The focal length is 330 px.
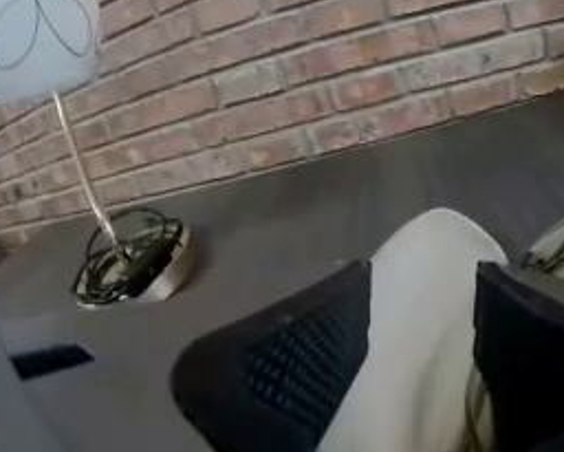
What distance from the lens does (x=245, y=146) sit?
58.6 cm

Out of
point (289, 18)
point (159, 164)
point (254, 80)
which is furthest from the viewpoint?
point (159, 164)

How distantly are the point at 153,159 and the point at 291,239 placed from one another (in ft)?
1.305

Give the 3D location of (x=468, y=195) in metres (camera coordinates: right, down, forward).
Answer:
(0.179, -0.022, 0.300)

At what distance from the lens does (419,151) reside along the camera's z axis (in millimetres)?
421

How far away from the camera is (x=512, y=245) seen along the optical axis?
0.224 meters

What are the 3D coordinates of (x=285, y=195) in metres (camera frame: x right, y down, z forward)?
(0.004, -0.041, 0.482)

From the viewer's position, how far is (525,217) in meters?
0.235

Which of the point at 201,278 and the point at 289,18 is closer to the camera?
the point at 201,278

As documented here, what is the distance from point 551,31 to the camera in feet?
1.059

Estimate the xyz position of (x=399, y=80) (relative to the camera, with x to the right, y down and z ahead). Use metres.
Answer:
(0.166, -0.212, 0.445)

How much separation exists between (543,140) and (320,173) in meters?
0.314

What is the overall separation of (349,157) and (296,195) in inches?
4.12

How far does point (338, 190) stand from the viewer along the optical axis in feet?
1.411

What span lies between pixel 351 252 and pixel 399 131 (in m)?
0.267

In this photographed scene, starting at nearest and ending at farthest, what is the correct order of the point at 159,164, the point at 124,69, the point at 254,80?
1. the point at 254,80
2. the point at 124,69
3. the point at 159,164

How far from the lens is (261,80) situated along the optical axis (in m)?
0.515

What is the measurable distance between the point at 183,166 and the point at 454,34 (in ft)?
1.717

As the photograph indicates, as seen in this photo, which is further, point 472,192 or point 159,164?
point 159,164

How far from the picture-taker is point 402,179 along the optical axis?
38.1cm

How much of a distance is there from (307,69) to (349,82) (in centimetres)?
6.8

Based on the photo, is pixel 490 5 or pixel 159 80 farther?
pixel 159 80

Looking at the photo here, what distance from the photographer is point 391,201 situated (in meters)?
0.354
